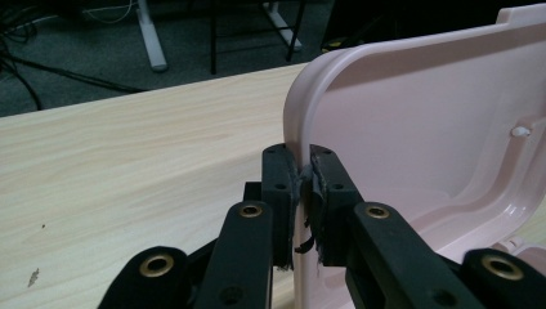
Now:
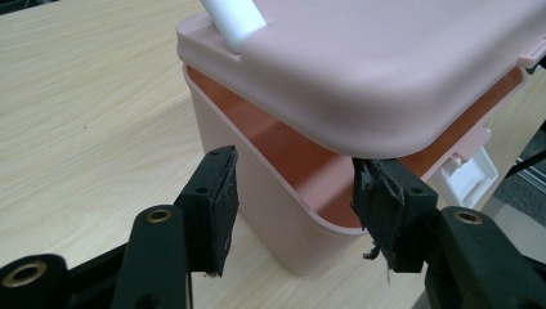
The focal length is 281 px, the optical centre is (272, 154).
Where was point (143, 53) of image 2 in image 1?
[236, 180]
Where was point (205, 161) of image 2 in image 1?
on the gripper
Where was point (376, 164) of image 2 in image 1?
on the gripper
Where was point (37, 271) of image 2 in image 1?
on the gripper
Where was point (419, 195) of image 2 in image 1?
on the gripper
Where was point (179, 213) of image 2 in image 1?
on the gripper
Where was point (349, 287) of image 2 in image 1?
out of view
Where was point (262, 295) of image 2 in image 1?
out of view
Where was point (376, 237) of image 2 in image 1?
on the gripper
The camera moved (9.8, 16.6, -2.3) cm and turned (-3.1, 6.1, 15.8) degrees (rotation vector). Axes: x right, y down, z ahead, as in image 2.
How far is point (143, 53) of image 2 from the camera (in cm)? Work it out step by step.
In image 1: (236, 180)
Lens distortion: small
With the camera's turn undone = (236, 180) rotated by (3.1, -6.1, -15.8) degrees = (212, 178)
Shift in y = 178 - 53 = 125 px
Pixels from centre = 178 - 154 = 24 px
Depth = (focal length * move down - pixels from centre * move ahead) / shift = (281 * 16.6 - 24 * (-2.3)) / 125 = (4664.6 - (-55.2)) / 125 = 4719.8 / 125 = 37.8 cm
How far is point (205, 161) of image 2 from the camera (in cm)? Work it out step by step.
In image 1: it moves with the camera, so can't triangulate
Depth by eye ≈ 9.2 cm
